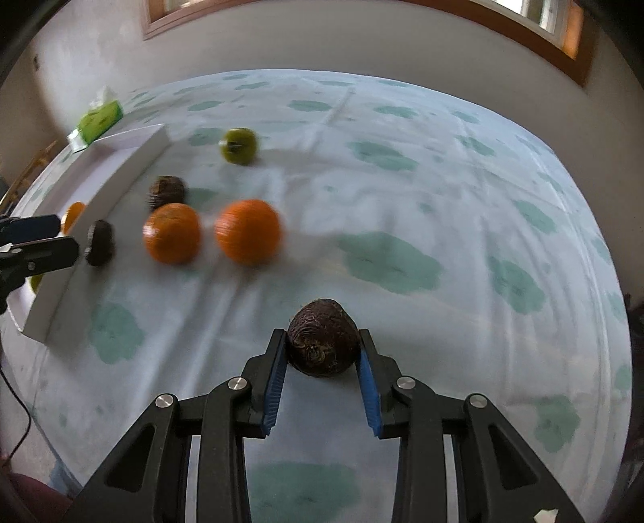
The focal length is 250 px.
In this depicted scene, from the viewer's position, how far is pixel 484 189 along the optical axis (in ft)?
0.663

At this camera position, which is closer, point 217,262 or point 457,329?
point 457,329

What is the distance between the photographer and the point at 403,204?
18.3 centimetres

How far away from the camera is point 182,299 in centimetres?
14.0

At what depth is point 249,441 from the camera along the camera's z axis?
0.101m

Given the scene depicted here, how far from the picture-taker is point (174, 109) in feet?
1.060

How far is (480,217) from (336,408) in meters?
0.191

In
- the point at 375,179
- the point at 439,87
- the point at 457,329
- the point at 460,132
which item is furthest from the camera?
the point at 439,87

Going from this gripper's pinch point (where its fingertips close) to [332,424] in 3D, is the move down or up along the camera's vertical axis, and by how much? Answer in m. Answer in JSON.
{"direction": "down", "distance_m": 0.039}

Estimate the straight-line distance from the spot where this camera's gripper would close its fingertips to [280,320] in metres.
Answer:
0.026

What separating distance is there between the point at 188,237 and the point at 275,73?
0.487 metres

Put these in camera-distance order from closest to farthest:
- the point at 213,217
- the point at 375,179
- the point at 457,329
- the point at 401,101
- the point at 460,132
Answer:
the point at 457,329 < the point at 213,217 < the point at 375,179 < the point at 460,132 < the point at 401,101

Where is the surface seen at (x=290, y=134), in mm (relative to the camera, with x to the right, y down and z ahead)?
(-32, -150, 238)

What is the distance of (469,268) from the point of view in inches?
6.05

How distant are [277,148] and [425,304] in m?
0.196

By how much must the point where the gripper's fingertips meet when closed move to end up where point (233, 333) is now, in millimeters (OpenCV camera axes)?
(-50, -3, 2)

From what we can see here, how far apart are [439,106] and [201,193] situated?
403mm

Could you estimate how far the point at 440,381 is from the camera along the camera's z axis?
0.382 feet

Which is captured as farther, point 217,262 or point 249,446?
point 217,262

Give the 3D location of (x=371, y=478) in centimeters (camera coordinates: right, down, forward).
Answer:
(2.6, 10.4, 9.1)

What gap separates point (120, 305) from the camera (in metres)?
0.136

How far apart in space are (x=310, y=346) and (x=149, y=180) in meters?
0.247

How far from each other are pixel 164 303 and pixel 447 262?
0.193m

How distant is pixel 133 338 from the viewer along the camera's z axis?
0.125m

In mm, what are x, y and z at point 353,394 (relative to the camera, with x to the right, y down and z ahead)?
(17, 62, 115)

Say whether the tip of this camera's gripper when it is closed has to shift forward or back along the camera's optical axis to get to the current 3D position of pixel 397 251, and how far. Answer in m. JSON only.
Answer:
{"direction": "forward", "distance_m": 0.031}
